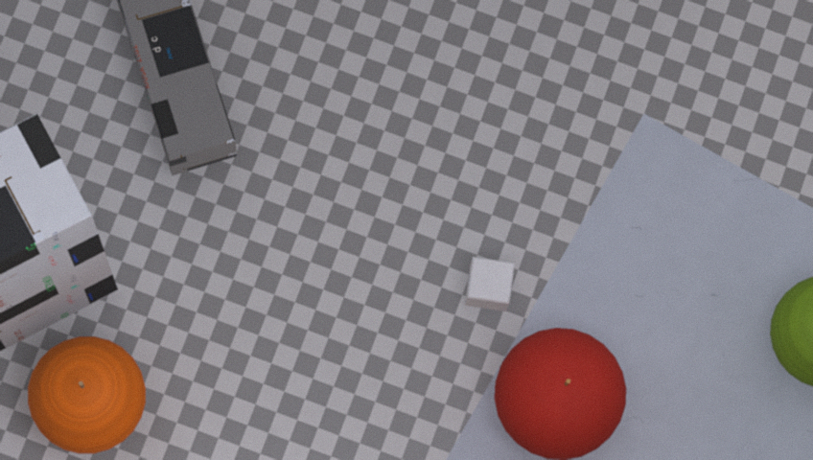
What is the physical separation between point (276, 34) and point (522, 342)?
0.830 feet

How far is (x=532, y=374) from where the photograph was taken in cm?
143.8

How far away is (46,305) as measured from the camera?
144.7 centimetres

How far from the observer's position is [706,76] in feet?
5.093

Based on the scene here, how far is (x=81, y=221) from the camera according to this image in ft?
4.316

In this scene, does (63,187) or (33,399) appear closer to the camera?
(63,187)

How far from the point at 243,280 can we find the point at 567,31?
255 mm

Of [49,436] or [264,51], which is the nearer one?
[49,436]

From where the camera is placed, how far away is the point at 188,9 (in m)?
1.509

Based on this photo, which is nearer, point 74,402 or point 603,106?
point 74,402

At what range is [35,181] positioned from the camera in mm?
1316

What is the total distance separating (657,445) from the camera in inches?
59.03

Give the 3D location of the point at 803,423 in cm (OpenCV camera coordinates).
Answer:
(23.9, 11.6, 150.6)

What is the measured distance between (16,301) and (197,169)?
6.77 inches

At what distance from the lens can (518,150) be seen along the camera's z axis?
1.537 m

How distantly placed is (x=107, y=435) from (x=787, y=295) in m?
0.407

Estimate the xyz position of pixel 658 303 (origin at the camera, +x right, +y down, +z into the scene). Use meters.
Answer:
(0.153, 0.044, 1.519)
